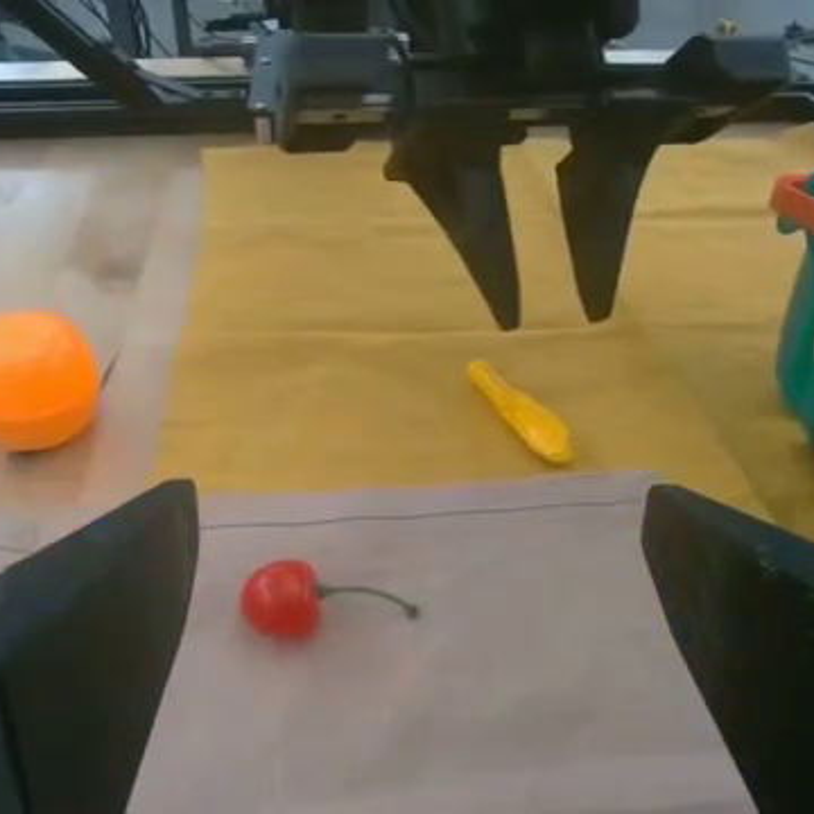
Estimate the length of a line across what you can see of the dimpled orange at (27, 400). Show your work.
True size ~ 5.2 cm
Edge pixels: (27, 313), (27, 448)
Size in pixels = 448 - 313 = 135 px
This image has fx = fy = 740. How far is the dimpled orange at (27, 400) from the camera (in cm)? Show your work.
Distance = focal length * true size / size in pixels = 740 * 5.2 / 135 = 28.5 cm
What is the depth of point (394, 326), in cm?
35.3
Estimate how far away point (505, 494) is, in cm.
27.2
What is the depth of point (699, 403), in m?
0.31
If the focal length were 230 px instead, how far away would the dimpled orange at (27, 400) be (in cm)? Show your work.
Distance = focal length * true size / size in pixels = 230 * 5.2 / 135 = 8.9 cm
